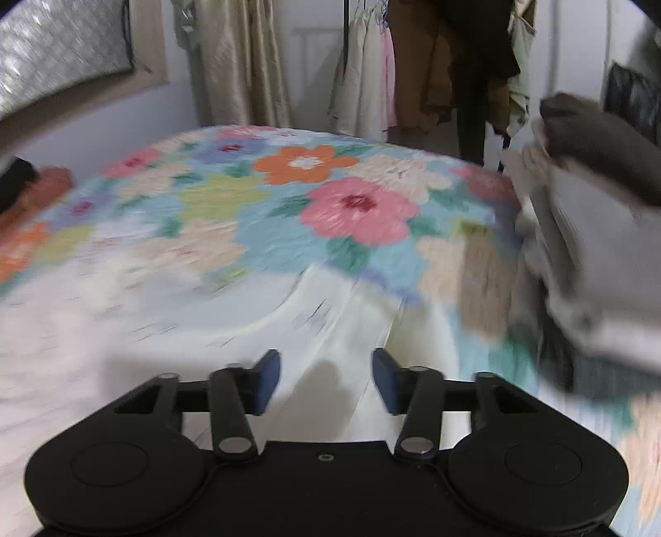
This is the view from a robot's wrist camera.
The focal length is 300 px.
Give me the depth of the point at column 280, row 246. Give it in millimeters.
about 328 millimeters
Farther one, the point at column 479, row 108 or the point at column 373, row 132?
the point at column 373, row 132
So which is further, the point at column 298, row 58 or the point at column 392, row 245?
the point at column 298, row 58
